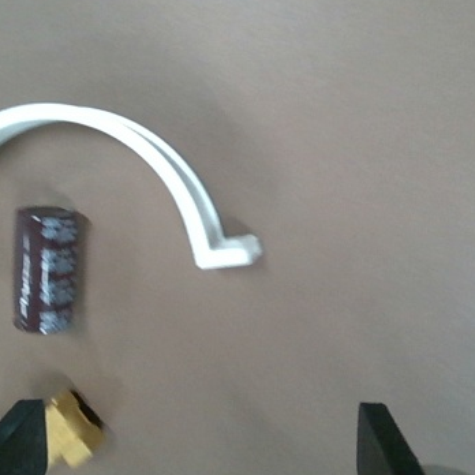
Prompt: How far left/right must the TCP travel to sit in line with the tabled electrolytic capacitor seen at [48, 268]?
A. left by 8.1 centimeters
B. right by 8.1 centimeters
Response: A

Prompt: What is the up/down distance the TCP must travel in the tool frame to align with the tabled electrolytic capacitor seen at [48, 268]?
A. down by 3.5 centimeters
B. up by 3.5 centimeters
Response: B

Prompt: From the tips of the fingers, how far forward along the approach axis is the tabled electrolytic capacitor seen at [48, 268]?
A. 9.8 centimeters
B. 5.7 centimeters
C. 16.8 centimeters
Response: A

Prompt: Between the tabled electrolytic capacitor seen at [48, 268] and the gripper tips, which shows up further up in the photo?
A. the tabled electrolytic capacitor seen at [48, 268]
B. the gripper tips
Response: A

